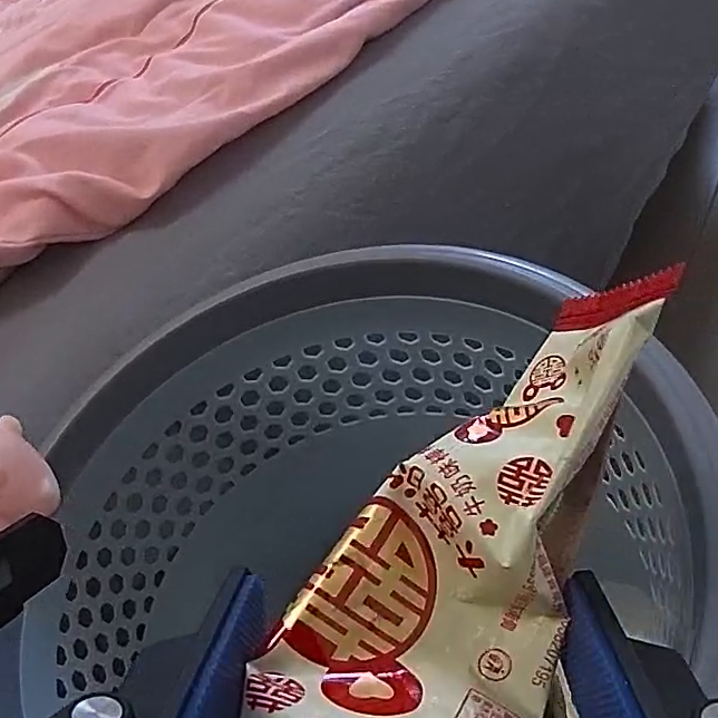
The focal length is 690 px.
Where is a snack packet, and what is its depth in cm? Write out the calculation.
Pixel: (444, 592)
Endpoints: (386, 480), (559, 611)
Size in the image = √((559 - 386)² + (611 - 480)²) = 217 px
Actual size ≈ 3.7 cm
Depth = focal length · actual size / size in the image = 690 · 3.7 / 217 = 11.8 cm
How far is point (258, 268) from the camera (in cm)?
31.5
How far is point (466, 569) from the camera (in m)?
0.112
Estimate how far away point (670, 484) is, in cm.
19.4
